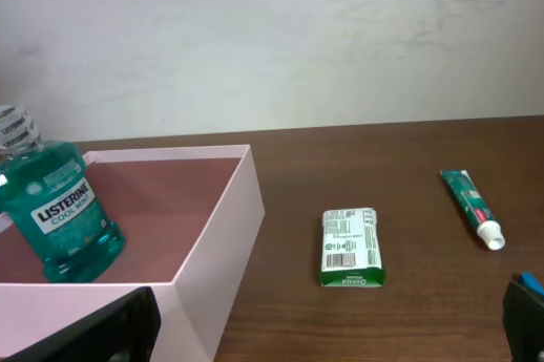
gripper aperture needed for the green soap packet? 2.0 inches.
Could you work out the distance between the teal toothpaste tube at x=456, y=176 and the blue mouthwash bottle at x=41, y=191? 16.8 inches.
